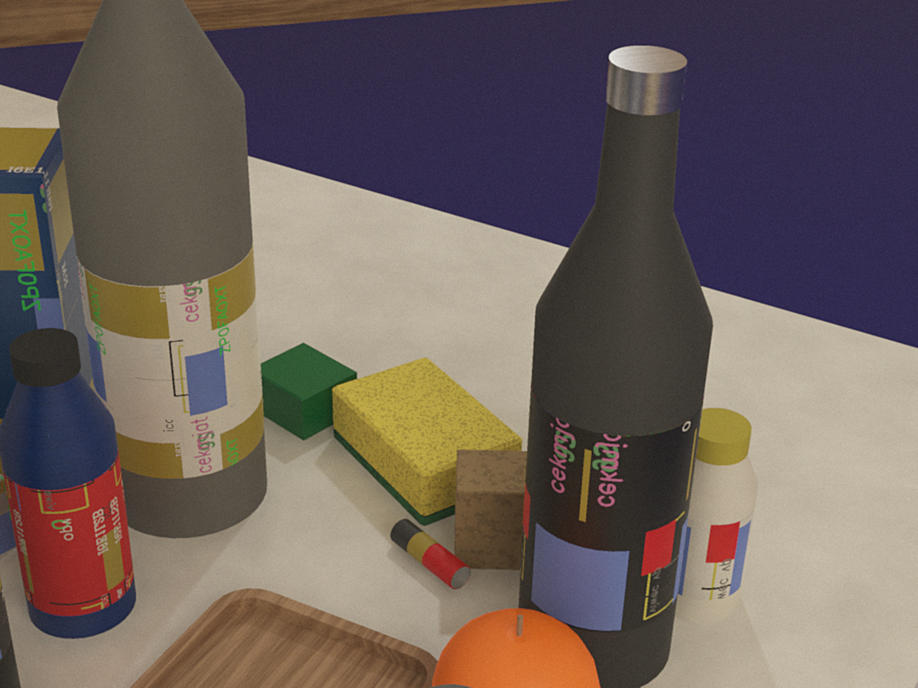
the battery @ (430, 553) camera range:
74.6 cm
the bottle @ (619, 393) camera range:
59.1 cm
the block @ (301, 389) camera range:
84.3 cm
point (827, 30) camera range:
347.6 cm
